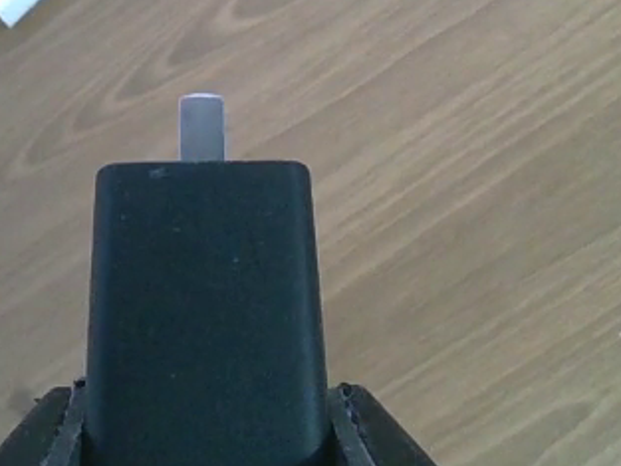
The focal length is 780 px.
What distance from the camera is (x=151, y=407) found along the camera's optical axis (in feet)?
0.26

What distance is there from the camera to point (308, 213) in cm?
8.9

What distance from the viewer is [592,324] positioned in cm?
28.8

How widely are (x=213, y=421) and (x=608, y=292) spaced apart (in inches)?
9.40

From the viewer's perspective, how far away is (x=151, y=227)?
8.5 centimetres

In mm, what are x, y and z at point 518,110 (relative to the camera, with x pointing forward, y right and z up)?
(312, 80, 48)

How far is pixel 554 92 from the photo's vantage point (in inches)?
12.26

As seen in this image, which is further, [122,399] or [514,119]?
[514,119]

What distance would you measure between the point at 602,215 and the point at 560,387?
0.209 ft

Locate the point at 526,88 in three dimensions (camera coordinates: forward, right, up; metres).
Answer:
(0.313, 0.084, 0.057)

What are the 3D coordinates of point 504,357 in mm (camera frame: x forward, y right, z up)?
(290, 67, -43)

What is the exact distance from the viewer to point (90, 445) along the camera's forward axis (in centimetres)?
7.9

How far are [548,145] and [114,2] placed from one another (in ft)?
0.67

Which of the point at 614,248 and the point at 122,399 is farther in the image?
the point at 614,248

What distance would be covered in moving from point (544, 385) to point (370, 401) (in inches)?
8.29

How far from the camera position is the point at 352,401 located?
9.0 centimetres

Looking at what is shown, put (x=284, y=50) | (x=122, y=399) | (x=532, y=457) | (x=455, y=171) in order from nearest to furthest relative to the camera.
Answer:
(x=122, y=399)
(x=532, y=457)
(x=455, y=171)
(x=284, y=50)

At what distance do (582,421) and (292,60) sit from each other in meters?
0.17

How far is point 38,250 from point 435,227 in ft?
0.54

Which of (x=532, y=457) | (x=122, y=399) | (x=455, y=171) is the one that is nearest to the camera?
(x=122, y=399)

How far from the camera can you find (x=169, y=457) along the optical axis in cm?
7.8

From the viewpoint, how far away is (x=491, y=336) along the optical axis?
0.29 meters

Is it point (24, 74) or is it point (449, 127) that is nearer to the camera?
point (449, 127)
